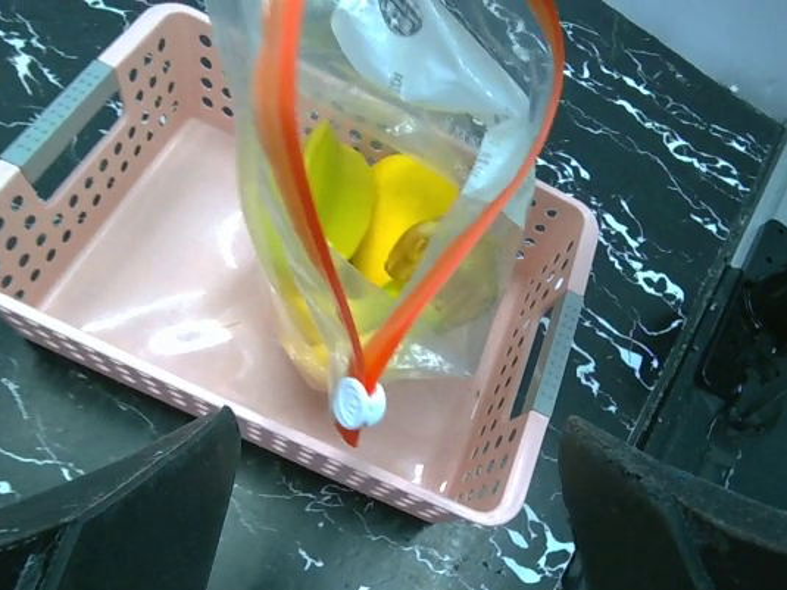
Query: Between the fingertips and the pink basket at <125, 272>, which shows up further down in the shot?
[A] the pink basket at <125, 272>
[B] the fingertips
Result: B
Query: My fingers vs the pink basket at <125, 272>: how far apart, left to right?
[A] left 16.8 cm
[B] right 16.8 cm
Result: A
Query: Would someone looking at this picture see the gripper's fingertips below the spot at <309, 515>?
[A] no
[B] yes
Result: A
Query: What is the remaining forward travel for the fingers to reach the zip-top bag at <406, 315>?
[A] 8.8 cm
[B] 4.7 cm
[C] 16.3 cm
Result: B
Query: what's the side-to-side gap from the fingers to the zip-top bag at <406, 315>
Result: Right 0.3 cm.
